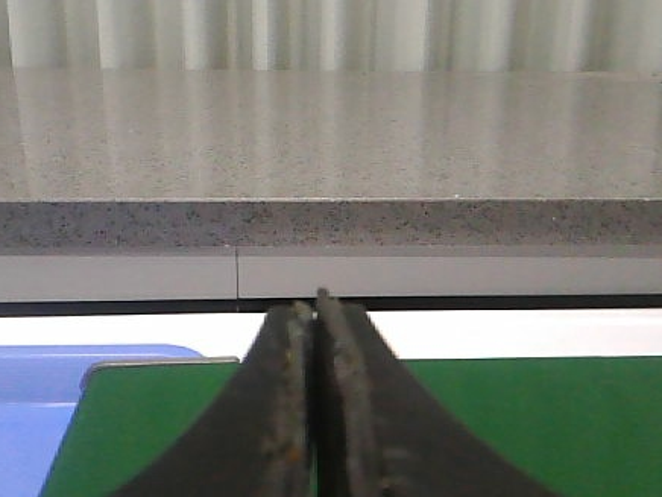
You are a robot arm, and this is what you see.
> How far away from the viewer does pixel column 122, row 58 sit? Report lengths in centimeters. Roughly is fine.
108
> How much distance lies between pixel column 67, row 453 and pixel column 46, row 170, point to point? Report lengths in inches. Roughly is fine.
14
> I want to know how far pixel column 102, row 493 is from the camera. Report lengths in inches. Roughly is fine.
12
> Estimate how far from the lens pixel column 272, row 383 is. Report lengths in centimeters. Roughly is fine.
9
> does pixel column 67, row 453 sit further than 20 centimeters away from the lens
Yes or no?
Yes
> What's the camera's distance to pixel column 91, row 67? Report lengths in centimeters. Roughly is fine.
110
